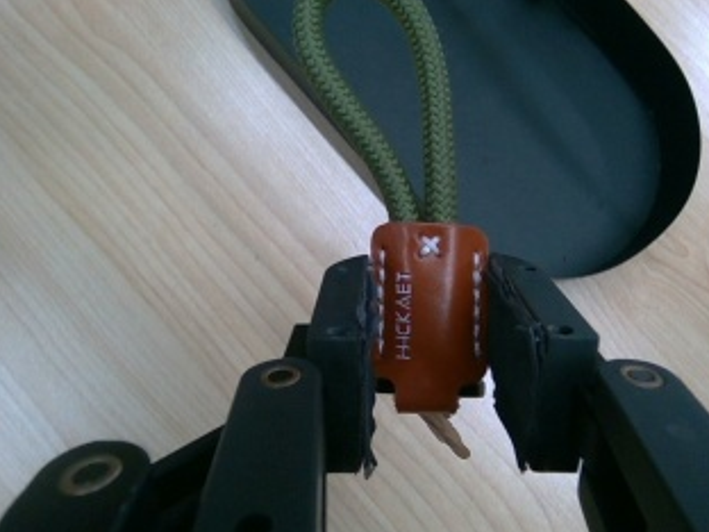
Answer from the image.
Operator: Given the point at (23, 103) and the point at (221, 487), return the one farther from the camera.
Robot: the point at (23, 103)
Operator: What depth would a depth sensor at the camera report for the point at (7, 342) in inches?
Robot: approximately 9.5 inches
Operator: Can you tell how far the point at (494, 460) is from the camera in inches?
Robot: approximately 9.3 inches
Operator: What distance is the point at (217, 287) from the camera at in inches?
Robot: approximately 9.7 inches
